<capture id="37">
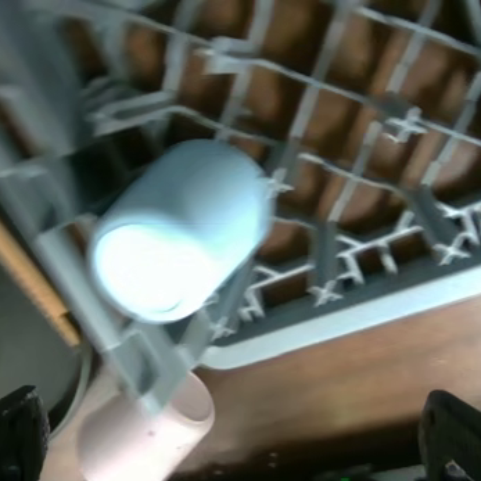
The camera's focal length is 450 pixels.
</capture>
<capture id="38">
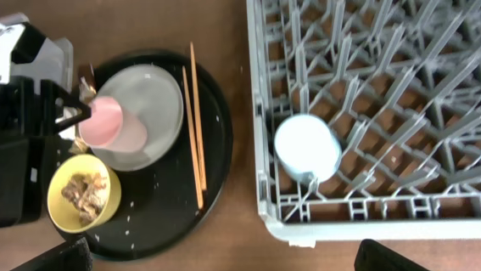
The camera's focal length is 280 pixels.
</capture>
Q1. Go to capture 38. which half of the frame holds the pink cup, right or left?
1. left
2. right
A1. 1

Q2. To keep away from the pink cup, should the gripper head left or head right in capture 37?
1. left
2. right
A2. 2

